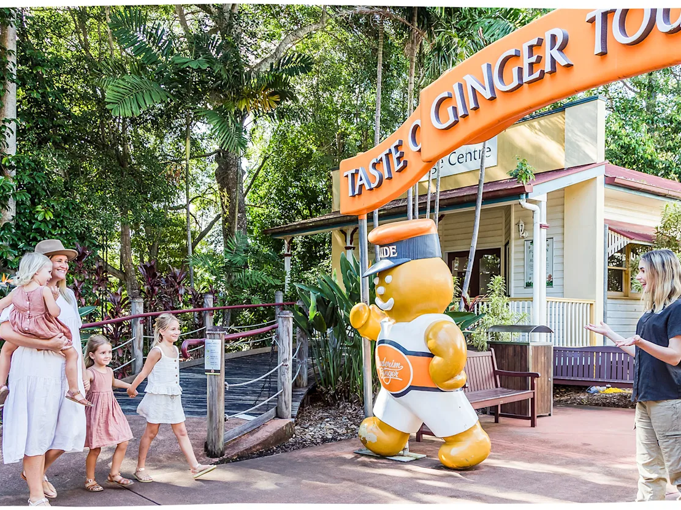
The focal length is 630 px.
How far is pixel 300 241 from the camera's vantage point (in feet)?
69.5

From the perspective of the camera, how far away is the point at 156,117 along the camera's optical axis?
16.3 meters

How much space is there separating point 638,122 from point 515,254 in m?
9.91

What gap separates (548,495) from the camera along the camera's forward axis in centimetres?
435

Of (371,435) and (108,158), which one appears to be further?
(108,158)

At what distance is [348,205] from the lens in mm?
6115

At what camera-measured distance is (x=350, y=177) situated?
6083 mm

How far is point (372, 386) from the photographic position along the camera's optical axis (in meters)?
6.95

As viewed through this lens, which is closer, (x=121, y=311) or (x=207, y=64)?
(x=121, y=311)

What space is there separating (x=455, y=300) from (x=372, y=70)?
830 cm

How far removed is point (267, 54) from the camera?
18.2m

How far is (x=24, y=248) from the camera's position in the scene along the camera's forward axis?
1103 cm

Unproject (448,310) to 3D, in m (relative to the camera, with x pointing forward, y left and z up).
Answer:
(8.40, -1.45, -0.74)

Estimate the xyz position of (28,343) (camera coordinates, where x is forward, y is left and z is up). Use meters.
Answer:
(3.94, 1.91, -0.54)

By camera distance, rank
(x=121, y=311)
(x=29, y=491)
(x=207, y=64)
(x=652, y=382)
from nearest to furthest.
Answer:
(x=652, y=382), (x=29, y=491), (x=121, y=311), (x=207, y=64)

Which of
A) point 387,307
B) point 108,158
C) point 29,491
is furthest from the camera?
point 108,158

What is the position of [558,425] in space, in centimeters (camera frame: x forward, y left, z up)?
(706, -247, -194)

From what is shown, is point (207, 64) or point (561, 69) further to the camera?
point (207, 64)

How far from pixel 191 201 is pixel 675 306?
71.0ft

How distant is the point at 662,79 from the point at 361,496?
2064cm

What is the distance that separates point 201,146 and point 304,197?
3.87m

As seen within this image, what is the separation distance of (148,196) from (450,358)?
482 inches

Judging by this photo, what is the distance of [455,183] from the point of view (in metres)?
12.8
